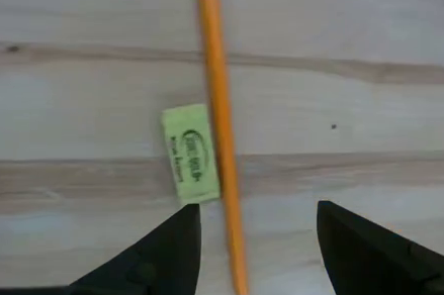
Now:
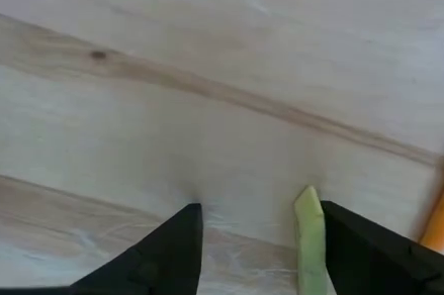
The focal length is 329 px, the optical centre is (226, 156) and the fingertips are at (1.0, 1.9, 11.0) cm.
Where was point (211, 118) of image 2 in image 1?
[114, 74]
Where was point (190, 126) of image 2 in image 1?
[101, 84]
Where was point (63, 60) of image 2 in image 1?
out of view
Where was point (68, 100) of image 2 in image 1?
[4, 89]
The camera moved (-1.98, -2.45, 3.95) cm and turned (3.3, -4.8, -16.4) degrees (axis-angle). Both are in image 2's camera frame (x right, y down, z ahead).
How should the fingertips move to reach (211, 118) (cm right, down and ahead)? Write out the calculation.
Same point in image 1: (114, 74)
Lens distortion: small
Without the rotation = (114, 74) rotated by (-3.3, 4.8, 16.4) degrees = (169, 72)
Parallax in y = 72 - 118 = -46 px
Pixels from centre = 72 - 156 = -84 px
Depth = (focal length * move down - pixels from centre * move ahead) / parallax = (329 * (-2.45) - (-84) * 3.95) / (-46) = (-806.05 - (-331.8)) / (-46) = -474.25 / (-46) = 10.3 cm
Right of the camera = (x - centre x) * depth / focal length = (211 - 226) * 10.3 / 329 = -0.5 cm
Down from the camera = (y - centre y) * depth / focal length = (118 - 156) * 10.3 / 329 = -1.2 cm
Offset = (right, down, depth) - fingertips = (-0.5, -1.2, 10.3) - (1.0, 1.9, 11.0) = (-1.5, -3.1, -0.7) cm
If I closed now, would that point be between the fingertips? no
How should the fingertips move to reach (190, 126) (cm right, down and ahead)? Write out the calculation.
Same point in image 1: (101, 84)
Lens distortion: small
Without the rotation = (101, 84) rotated by (-3.3, 4.8, 16.4) degrees = (154, 78)
Parallax in y = 78 - 126 = -48 px
Pixels from centre = 78 - 156 = -78 px
Depth = (focal length * move down - pixels from centre * move ahead) / parallax = (329 * (-2.45) - (-78) * 3.95) / (-48) = (-806.05 - (-308.1)) / (-48) = -497.95 / (-48) = 10.4 cm
Right of the camera = (x - centre x) * depth / focal length = (190 - 226) * 10.4 / 329 = -1.1 cm
Down from the camera = (y - centre y) * depth / focal length = (126 - 156) * 10.4 / 329 = -0.9 cm
Offset = (right, down, depth) - fingertips = (-1.1, -0.9, 10.4) - (1.0, 1.9, 11.0) = (-2.1, -2.8, -0.6) cm
If I closed now, would that point be between the fingertips? no
